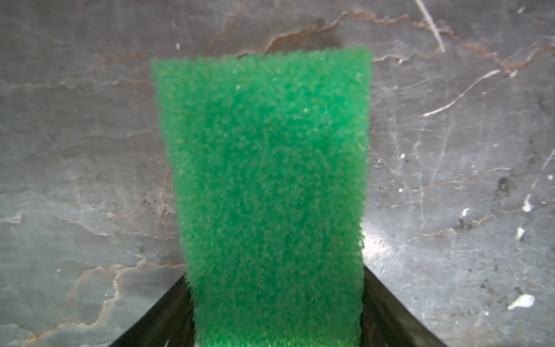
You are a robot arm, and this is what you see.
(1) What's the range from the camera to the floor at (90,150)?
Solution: 8.5 cm
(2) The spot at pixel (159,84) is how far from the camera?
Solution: 7.9 cm
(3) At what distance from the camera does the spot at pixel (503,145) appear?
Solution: 8.4 cm
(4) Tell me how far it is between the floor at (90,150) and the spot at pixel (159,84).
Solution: 4.2 cm
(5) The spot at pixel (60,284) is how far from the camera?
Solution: 9.8 cm
